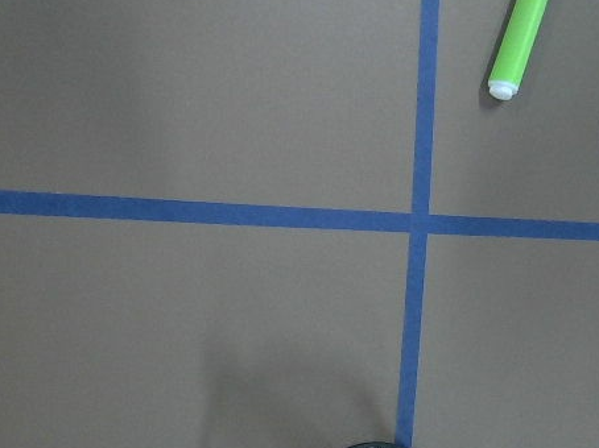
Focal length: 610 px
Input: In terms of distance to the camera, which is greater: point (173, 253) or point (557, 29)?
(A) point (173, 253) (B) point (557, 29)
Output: (B) point (557, 29)
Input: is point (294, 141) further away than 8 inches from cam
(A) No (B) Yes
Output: (B) Yes
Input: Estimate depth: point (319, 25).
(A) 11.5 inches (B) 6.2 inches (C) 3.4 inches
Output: (A) 11.5 inches
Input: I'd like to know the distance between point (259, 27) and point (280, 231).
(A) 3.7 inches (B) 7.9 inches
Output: (A) 3.7 inches
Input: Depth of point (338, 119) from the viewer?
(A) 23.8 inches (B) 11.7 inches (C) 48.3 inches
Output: (B) 11.7 inches
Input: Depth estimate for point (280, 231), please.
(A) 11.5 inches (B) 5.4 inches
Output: (A) 11.5 inches
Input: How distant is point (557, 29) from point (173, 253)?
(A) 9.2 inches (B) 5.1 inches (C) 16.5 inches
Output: (A) 9.2 inches
